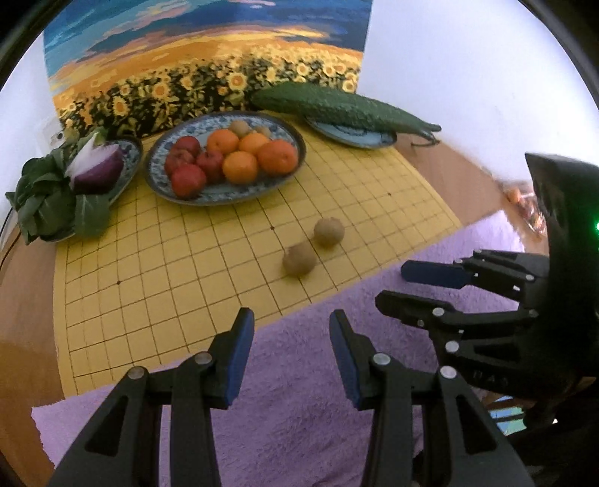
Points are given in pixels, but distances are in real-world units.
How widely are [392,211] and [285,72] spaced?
0.26 meters

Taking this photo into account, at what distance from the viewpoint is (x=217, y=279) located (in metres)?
0.17

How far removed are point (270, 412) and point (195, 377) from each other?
8.2cm

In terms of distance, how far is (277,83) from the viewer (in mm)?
281

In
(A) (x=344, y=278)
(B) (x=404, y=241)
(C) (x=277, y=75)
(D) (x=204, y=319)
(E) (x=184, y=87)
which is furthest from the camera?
(C) (x=277, y=75)

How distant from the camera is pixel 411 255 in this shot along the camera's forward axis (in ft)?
0.66

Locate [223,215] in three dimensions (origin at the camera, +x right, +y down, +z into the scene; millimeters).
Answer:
(-59, -35, 197)

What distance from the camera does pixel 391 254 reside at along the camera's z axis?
197 mm

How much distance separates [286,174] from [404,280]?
140 mm

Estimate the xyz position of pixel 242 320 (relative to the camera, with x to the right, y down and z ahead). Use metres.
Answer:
(-0.022, 0.031, 0.102)

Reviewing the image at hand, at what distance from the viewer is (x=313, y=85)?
0.877 feet

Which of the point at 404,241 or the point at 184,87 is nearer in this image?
the point at 404,241

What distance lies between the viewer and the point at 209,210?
198mm

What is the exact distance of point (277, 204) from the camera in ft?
0.69

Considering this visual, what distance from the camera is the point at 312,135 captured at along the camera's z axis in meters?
0.28

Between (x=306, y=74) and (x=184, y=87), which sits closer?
(x=184, y=87)

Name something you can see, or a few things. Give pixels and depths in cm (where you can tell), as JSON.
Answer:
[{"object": "blue patterned fruit plate", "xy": [224, 193], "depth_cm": 20.1}, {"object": "halved red onion", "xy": [98, 166]}, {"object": "purple towel", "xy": [292, 412], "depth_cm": 12.0}, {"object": "sunflower painting", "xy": [209, 75], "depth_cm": 23.1}, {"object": "yellow grid mat", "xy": [168, 269], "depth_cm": 16.5}]

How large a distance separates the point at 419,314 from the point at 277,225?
134 millimetres
